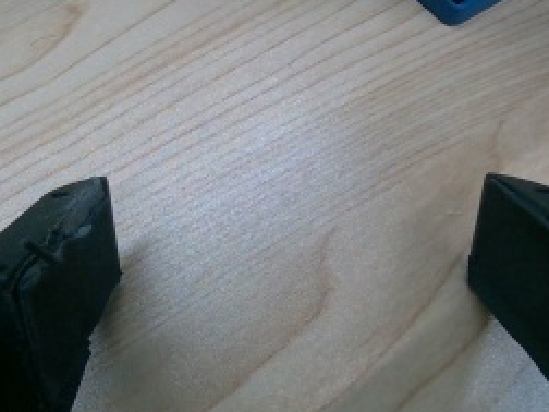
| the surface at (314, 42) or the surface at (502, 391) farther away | the surface at (314, 42) |
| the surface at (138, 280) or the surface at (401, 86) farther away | the surface at (401, 86) |
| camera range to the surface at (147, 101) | 12 cm |
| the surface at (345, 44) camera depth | 13 cm |
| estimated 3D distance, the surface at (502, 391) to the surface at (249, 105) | 8 cm |
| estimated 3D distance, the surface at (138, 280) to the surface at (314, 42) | 8 cm |
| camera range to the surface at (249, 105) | 12 cm |
